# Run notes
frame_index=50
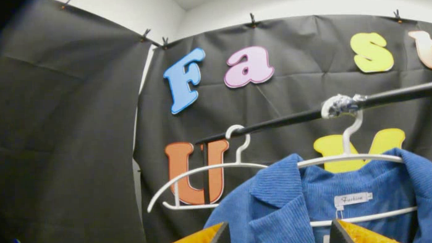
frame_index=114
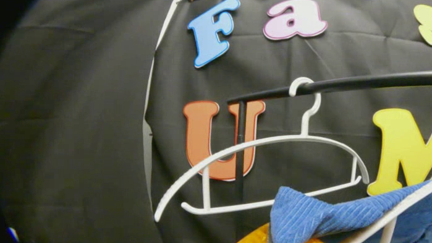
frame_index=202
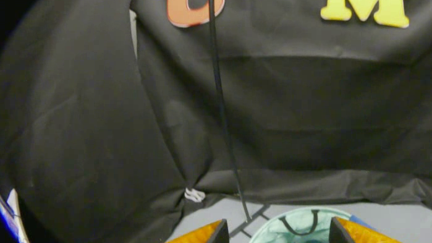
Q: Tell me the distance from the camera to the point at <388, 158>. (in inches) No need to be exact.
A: 26 inches from the camera.
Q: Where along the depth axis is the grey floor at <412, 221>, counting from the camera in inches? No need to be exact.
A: Somewhere near 21 inches.
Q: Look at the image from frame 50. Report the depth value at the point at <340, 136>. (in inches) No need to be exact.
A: Depth: 22 inches.
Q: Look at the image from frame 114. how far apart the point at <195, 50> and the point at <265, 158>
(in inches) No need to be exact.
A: Around 21 inches, point to point.
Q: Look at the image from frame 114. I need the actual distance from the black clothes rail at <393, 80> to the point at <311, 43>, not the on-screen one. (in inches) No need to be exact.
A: About 20 inches, straight-line.
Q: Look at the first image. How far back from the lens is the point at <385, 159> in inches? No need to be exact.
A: The point at <385, 159> sits about 7 inches away.
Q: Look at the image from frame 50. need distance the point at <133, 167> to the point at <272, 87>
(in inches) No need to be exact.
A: That's roughly 30 inches.
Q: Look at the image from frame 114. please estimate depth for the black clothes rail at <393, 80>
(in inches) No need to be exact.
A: Around 5 inches.
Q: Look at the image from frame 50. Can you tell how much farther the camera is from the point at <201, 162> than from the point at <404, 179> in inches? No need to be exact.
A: Estimated 24 inches.
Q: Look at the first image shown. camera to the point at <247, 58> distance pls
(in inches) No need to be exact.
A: It's roughly 33 inches from the lens.
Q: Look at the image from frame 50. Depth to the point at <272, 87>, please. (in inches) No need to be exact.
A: Roughly 30 inches from the viewpoint.
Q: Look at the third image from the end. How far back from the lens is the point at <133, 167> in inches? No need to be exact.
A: Approximately 35 inches.
